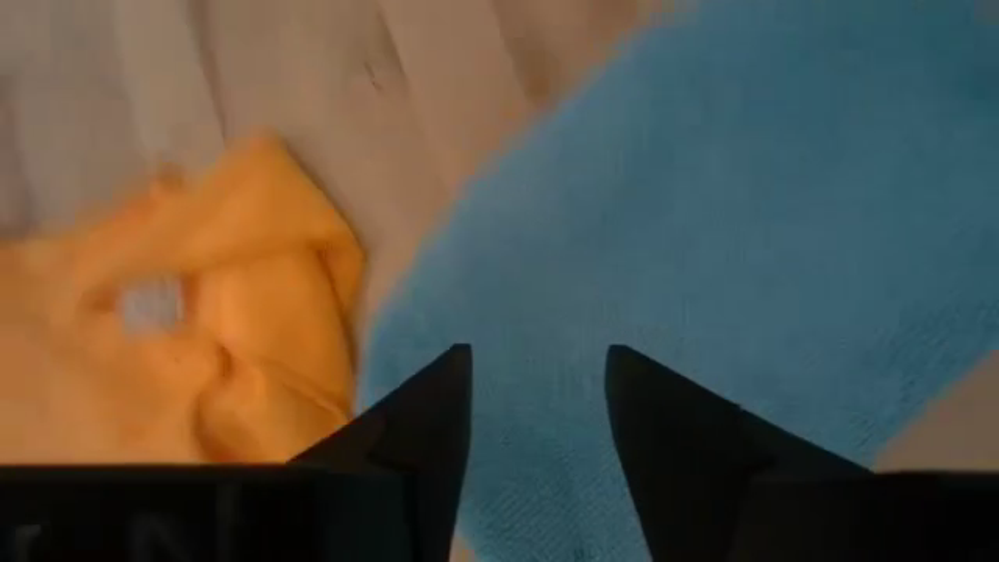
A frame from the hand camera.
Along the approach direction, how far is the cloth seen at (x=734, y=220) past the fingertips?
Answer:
65 millimeters
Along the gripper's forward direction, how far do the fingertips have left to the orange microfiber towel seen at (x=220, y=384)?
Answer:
67 millimeters
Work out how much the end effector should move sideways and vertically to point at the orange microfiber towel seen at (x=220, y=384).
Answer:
116 millimeters left / 43 millimeters down
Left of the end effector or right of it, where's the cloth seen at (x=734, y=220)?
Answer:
Right
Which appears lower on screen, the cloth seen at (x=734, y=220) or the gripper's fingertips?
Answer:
The gripper's fingertips
